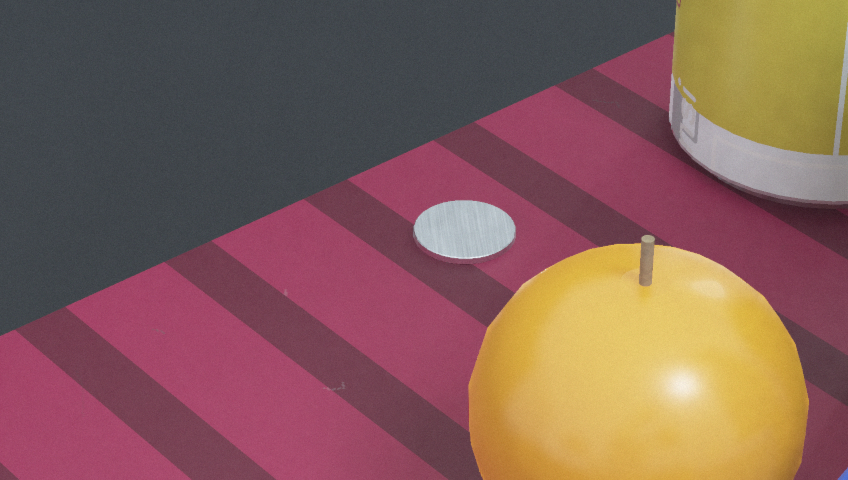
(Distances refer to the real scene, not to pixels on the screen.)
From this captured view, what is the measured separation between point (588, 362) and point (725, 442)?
0.096ft

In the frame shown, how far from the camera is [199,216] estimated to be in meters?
0.967

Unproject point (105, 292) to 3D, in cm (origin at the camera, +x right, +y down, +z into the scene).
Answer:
(-7.3, 1.2, 59.0)

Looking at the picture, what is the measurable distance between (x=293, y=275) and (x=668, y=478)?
5.77 inches

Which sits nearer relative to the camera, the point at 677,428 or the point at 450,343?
the point at 677,428

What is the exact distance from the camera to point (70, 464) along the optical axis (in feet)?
1.770

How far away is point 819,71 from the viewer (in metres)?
0.593

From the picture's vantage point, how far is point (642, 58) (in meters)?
0.676

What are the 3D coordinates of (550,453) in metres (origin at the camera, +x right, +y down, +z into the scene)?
(0.024, 0.040, 0.479)

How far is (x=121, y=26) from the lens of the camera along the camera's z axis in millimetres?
899

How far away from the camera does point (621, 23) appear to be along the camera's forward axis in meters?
1.081

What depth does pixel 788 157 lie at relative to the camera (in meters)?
0.608

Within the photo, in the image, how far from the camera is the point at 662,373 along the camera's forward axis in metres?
0.475

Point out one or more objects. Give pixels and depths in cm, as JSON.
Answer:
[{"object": "coin", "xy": [464, 232], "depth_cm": 60.6}]

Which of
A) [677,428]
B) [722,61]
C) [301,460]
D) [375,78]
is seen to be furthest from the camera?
[375,78]

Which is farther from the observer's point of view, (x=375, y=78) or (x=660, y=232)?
(x=375, y=78)

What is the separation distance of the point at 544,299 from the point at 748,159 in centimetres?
13.7

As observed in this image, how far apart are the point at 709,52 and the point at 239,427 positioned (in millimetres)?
148
